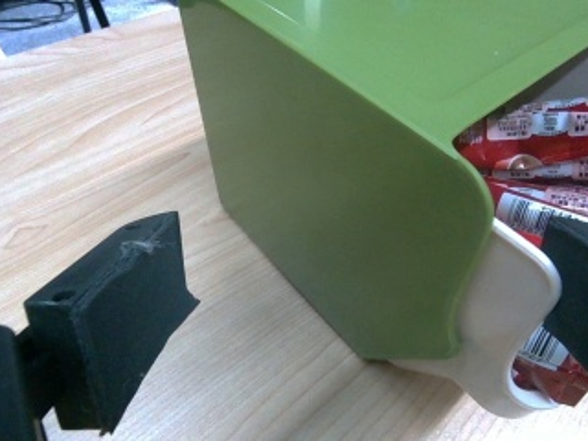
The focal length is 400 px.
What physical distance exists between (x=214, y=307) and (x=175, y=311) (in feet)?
0.38

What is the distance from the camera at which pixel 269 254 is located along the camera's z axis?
0.693 ft

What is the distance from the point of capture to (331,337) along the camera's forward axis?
0.628 feet

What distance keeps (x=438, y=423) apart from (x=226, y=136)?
155 millimetres

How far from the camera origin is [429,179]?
92 millimetres

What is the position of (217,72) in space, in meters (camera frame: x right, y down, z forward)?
(-0.029, -0.057, 0.156)

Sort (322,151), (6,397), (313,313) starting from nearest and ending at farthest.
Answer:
(6,397)
(322,151)
(313,313)

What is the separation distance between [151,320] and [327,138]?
0.227 ft

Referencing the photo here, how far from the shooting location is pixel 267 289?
0.21 m

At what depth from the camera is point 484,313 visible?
0.321 ft

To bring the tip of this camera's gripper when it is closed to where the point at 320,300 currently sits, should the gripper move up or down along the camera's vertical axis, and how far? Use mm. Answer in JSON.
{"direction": "down", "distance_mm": 29}

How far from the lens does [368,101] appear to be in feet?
0.32

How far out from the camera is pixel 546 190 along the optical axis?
0.451ft

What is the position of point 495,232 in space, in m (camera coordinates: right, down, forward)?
(0.046, 0.003, 0.087)

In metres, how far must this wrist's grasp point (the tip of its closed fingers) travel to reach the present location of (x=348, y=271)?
0.04

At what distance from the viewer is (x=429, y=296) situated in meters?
0.11

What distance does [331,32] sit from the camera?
0.399 feet

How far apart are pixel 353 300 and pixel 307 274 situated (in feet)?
0.11

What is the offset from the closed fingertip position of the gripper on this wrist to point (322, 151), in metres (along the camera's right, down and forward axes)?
(-0.009, -0.029, 0.011)

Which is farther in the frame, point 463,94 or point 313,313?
point 313,313

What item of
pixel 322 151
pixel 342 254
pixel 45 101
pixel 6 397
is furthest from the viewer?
pixel 45 101

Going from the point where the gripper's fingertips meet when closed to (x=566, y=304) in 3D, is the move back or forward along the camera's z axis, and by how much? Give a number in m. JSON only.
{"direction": "back", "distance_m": 0.038}

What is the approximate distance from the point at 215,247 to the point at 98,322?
6.37 inches

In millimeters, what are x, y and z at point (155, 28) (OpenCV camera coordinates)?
(-127, -177, 376)

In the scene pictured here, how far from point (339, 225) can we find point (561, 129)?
8.8 centimetres

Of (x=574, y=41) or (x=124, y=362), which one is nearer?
(x=124, y=362)

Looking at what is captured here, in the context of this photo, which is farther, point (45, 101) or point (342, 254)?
point (45, 101)
